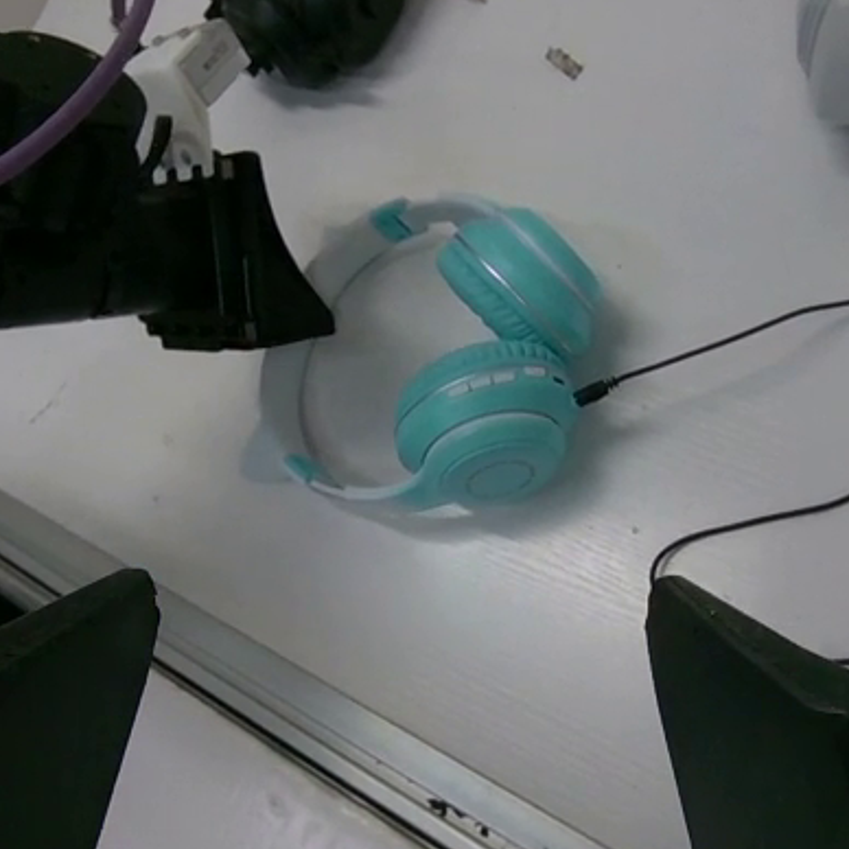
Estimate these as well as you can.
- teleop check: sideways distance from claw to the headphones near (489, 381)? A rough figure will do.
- Looks like 3 cm right.
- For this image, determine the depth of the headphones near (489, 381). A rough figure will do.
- Maybe 38 cm.
